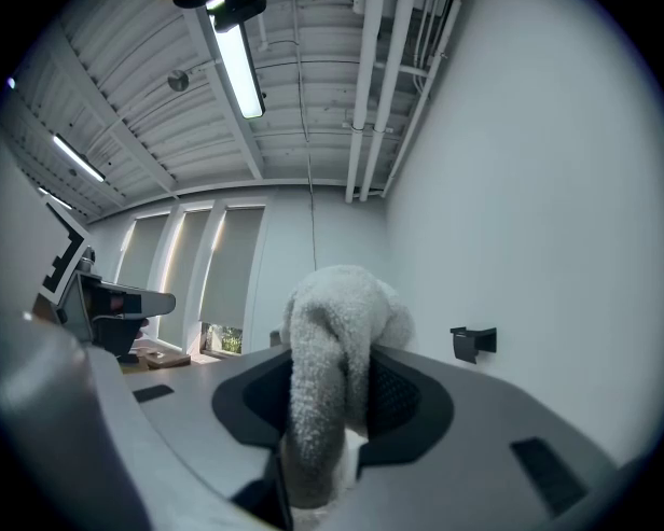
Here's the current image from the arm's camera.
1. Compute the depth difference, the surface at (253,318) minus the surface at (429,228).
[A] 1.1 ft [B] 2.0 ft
[B]
